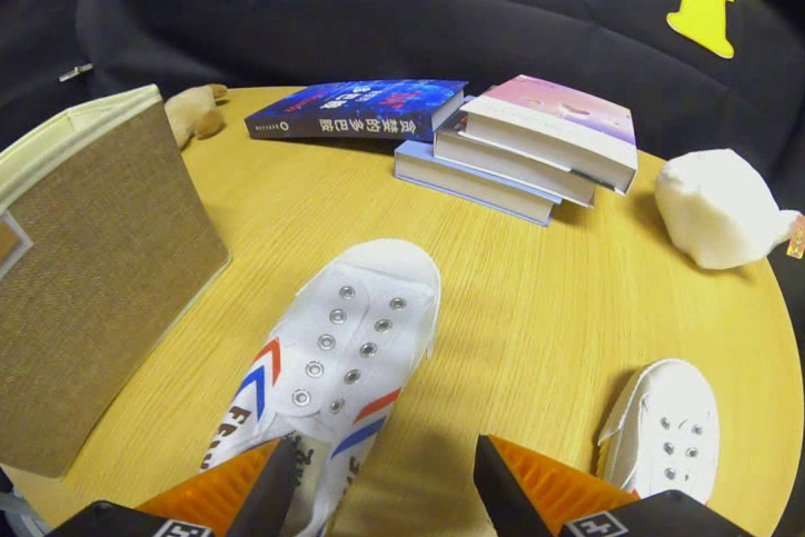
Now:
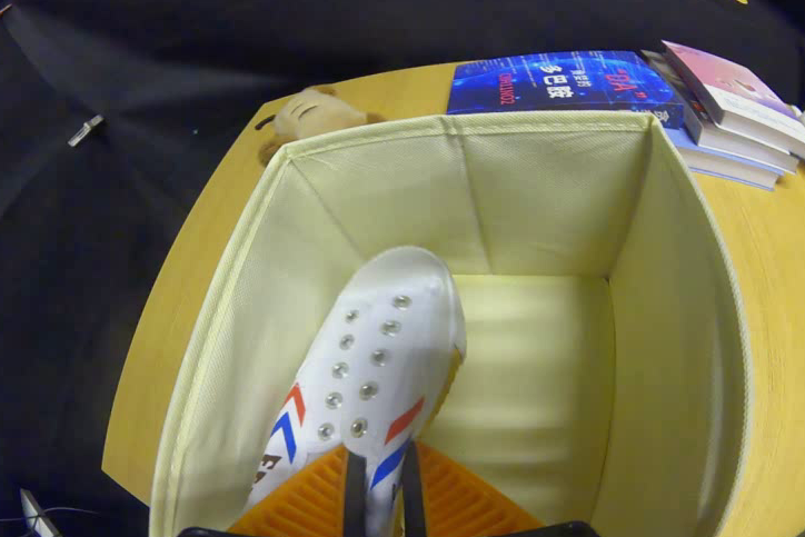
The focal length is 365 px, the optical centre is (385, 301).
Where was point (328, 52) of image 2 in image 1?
[254, 60]
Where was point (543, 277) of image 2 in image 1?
hidden
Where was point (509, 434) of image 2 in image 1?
hidden
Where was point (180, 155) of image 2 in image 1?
hidden
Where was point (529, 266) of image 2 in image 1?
hidden
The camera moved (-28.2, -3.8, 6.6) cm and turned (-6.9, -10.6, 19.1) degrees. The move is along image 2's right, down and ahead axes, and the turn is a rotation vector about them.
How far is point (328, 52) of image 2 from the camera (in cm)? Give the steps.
In image 1: (254, 60)
Lens distortion: too large to triangulate
Estimated depth ≈ 54.9 cm
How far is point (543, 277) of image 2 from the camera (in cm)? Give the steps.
In image 1: hidden, so can't triangulate
Estimated depth ≈ 27.0 cm
